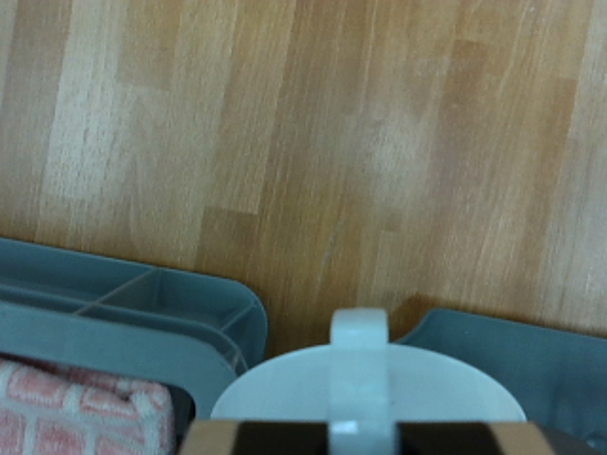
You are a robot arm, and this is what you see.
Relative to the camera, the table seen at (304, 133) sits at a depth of 29.6 centimetres.
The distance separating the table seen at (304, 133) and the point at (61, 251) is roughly 13.2 centimetres.
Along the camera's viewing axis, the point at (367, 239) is 29.9 centimetres out.
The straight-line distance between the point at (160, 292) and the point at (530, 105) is 20.8 centimetres.
